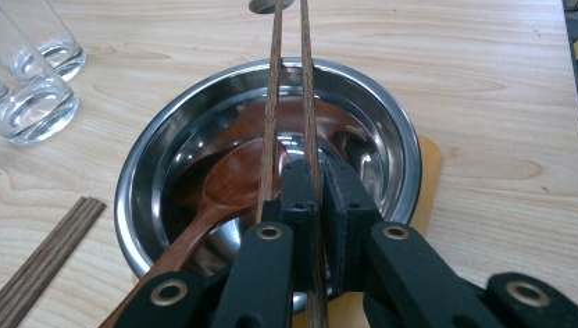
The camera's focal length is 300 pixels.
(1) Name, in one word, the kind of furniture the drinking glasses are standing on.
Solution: Table
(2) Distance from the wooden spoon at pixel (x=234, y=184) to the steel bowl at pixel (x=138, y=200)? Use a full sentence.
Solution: The estimated distance from the wooden spoon at pixel (x=234, y=184) to the steel bowl at pixel (x=138, y=200) is 0.046 m.
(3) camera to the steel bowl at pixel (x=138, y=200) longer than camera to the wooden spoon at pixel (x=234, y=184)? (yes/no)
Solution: no
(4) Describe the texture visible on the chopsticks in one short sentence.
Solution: The chopsticks have a streaky brown wood grain.
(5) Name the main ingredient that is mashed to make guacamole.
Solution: Ripe avocado
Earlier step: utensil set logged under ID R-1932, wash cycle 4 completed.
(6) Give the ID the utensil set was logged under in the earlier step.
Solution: R-1932
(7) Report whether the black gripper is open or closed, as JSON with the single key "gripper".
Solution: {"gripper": "closed"}
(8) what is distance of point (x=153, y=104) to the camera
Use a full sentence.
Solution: Point (x=153, y=104) has a depth from the camera of 0.249 m.
